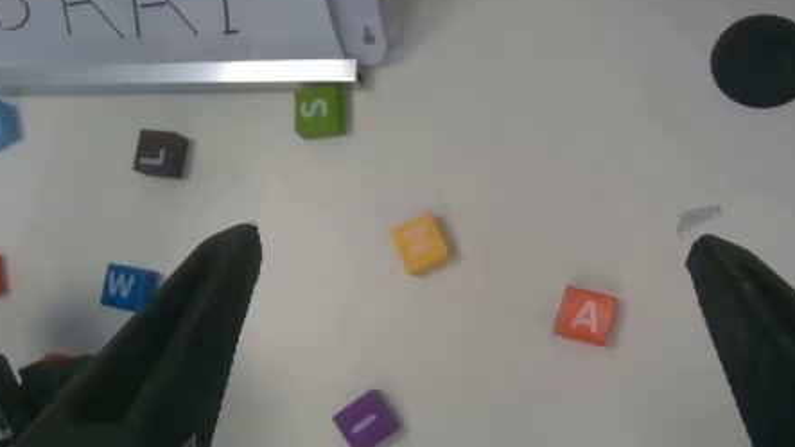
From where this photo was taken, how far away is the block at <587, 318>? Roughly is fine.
34 cm, roughly.
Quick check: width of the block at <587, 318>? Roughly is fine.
The block at <587, 318>: about 3 cm.
